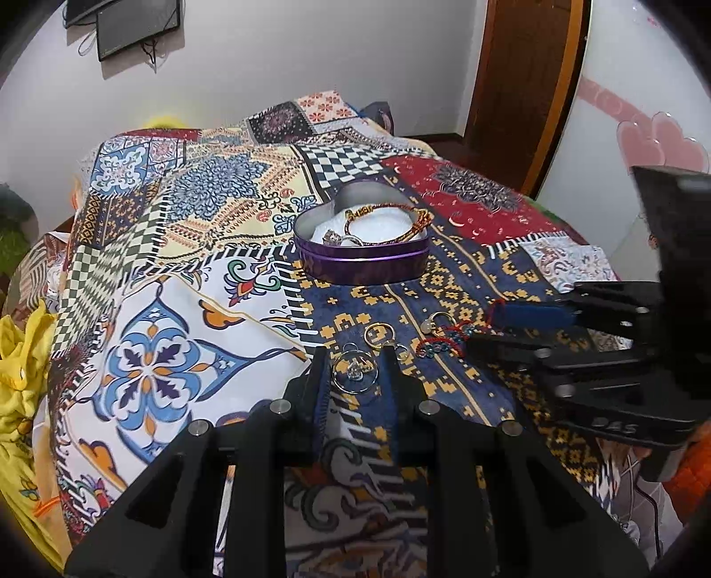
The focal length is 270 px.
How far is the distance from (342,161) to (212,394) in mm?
303

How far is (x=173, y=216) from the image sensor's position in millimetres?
233

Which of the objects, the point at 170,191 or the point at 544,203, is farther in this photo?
the point at 544,203

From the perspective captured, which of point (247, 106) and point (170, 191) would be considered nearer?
point (170, 191)

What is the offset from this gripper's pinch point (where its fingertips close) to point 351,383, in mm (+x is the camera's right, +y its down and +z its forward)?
(-3, 18, 14)

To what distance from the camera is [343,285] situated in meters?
0.198

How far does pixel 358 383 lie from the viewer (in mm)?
145

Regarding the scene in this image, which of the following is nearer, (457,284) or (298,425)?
(298,425)

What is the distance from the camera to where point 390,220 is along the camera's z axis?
0.207 metres

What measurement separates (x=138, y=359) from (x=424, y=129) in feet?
6.970

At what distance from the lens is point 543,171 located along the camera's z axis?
0.897m

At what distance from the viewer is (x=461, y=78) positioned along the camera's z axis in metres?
1.489

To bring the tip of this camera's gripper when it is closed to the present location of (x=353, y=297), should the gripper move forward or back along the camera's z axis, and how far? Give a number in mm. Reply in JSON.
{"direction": "forward", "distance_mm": 58}

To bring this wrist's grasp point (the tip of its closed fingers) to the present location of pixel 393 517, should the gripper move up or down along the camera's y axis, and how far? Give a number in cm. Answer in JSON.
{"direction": "down", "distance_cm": 5.6}

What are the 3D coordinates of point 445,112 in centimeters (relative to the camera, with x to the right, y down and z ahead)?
(67.9, -133.1, 169.6)

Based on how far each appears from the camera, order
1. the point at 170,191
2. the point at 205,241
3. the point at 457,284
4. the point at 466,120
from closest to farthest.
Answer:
the point at 457,284 < the point at 205,241 < the point at 170,191 < the point at 466,120

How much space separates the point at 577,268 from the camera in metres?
0.193

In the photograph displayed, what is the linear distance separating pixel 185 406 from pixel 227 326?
0.065 metres

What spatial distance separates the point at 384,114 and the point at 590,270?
1.369m

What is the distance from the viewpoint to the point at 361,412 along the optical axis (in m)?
0.130

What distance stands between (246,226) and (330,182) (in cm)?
11.4

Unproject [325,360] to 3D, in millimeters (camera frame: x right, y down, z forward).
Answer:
(-13, 31, 110)

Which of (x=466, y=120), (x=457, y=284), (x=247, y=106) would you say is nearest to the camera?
(x=457, y=284)

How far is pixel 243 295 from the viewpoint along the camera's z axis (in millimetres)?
183

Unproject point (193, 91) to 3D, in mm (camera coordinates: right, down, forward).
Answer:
(-753, -906, 852)

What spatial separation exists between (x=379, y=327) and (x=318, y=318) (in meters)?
0.040

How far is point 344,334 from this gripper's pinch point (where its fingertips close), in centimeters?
3.8
